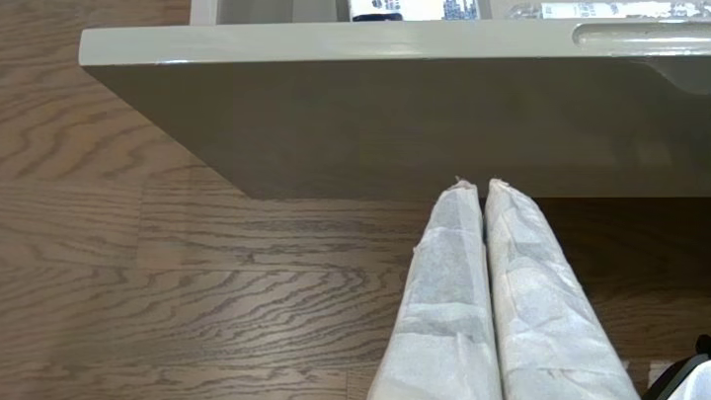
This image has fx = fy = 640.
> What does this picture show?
Two gripper fingers wrapped in white material point toward a glossy grey-beige drawer with a few items inside, above a brown wood-grain floor.
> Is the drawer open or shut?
It is open.
> How far into the scene is the drawer panel at pixel <483, 41>, counting from the camera? (Unit: m)
Approx. 0.273 m
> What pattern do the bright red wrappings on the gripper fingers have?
The wrappings on the gripper fingers are white, not bright red, and look plain and wrinkled.
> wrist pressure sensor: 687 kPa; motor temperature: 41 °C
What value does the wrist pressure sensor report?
687 kPa
